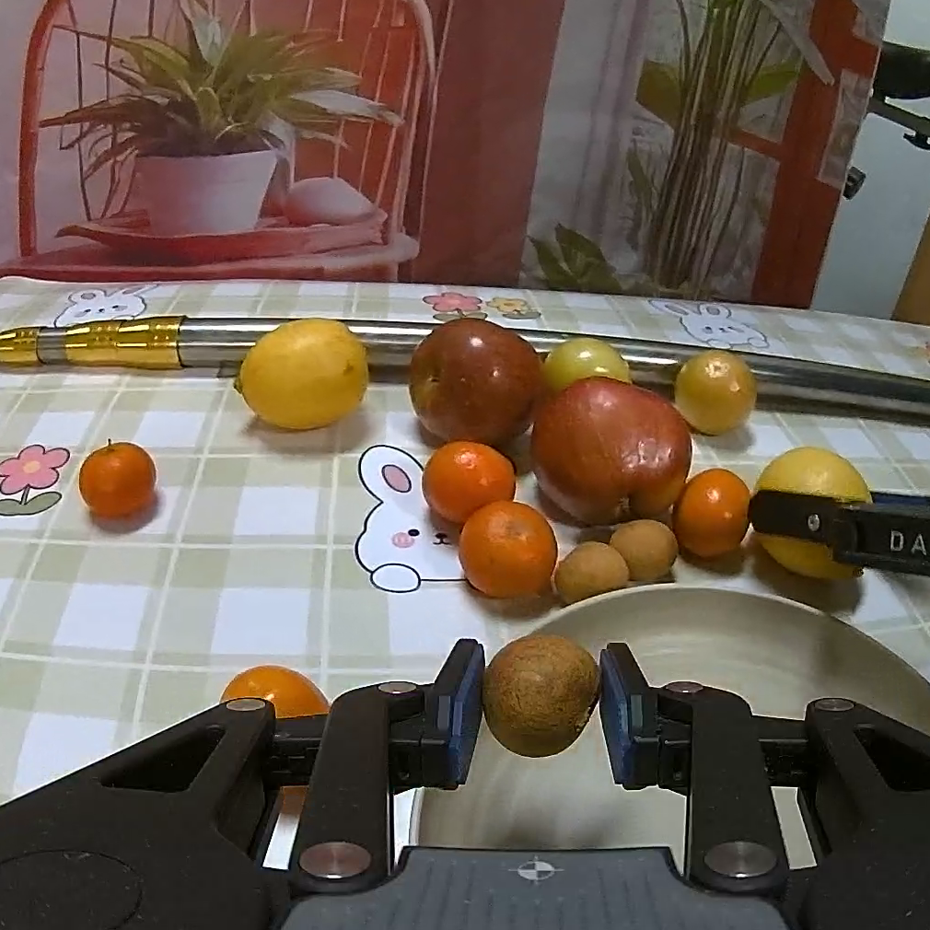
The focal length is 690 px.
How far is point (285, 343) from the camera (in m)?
0.297
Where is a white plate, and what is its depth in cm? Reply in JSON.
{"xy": [783, 654], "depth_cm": 24.1}
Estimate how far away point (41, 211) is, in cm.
50.9
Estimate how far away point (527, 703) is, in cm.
13.4
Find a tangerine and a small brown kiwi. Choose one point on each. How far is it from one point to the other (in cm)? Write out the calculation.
Tangerine: pixel (506, 541), depth ≈ 24.9 cm
Small brown kiwi: pixel (542, 683), depth ≈ 13.5 cm
Offset across the image ≈ 2.4 cm
Depth offset = 24.9 − 13.5 = 11.4 cm
Straight-line distance = √(offset across the image² + depth offset²) = √(2.4² + 11.4²) = 11.6 cm
